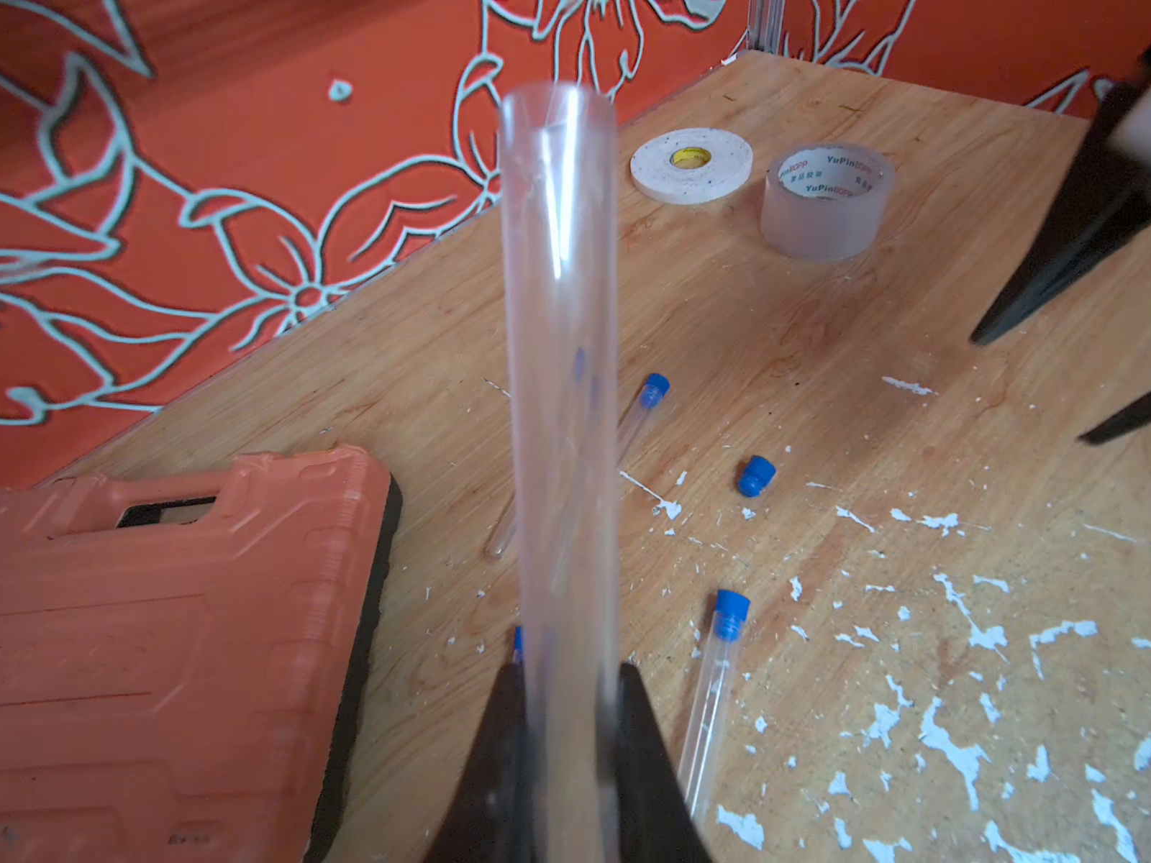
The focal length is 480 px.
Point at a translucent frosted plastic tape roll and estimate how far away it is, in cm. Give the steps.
Pixel: (829, 184)
Opposite edges: (819, 259), (834, 143)
Span in the image = sqrt((834 - 819)^2 + (259 - 143)^2) = 117 px
Physical span ≈ 9.7 cm
Depth = focal length * physical span / span in the image = 480 * 9.7 / 117 = 39.8 cm
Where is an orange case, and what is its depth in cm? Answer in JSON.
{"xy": [114, 675], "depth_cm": 22.2}
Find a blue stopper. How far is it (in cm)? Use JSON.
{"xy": [757, 477], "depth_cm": 28.0}
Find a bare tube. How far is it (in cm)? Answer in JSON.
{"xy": [580, 660], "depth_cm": 6.6}
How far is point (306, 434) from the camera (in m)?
0.371
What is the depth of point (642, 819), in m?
0.055
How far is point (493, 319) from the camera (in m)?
0.414
